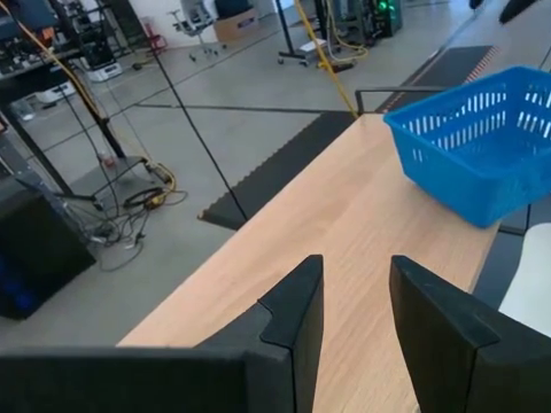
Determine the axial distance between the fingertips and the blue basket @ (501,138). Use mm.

About 260 mm.

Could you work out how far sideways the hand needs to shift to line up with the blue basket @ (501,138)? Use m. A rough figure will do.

Right: 0.16 m.

